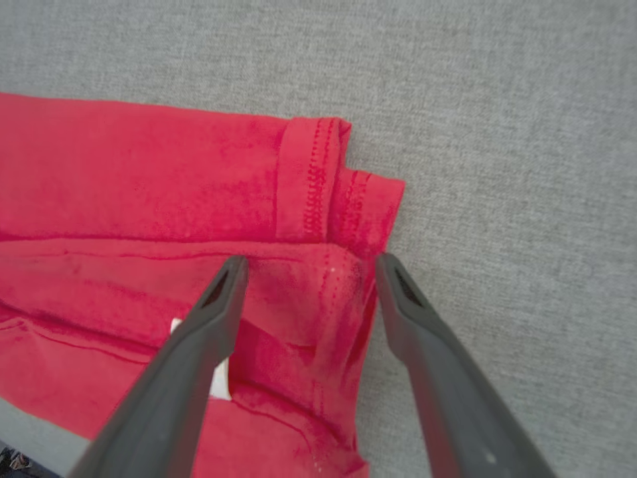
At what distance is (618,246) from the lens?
11.5 cm

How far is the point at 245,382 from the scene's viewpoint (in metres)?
0.133

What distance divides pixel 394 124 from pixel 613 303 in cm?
9.8

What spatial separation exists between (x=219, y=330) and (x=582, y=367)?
12.4cm

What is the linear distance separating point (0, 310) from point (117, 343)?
77 mm

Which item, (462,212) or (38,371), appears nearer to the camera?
(462,212)

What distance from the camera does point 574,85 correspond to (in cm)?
11.7

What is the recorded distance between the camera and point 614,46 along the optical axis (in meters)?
0.116

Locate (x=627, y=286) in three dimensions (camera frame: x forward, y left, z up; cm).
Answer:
(11.4, -10.6, -1.6)

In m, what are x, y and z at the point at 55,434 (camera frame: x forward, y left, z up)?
(0.166, 0.145, -0.108)

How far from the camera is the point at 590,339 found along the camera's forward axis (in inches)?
4.57

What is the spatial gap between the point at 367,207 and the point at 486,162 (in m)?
0.047

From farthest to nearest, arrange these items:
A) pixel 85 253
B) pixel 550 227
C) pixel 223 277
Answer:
pixel 85 253, pixel 550 227, pixel 223 277

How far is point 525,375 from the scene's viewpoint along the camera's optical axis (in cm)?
12.0

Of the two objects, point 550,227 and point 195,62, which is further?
point 195,62

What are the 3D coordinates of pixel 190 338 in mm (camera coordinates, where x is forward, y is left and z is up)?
(74, 30, -23)

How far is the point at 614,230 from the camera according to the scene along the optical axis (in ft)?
0.378

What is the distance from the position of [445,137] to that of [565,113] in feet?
0.134

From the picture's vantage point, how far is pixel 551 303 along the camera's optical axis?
118 mm

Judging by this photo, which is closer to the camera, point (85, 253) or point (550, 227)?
point (550, 227)

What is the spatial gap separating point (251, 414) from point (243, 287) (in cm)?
5.9

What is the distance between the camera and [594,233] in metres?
0.116

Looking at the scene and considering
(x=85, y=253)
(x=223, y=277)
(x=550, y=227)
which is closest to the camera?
(x=223, y=277)
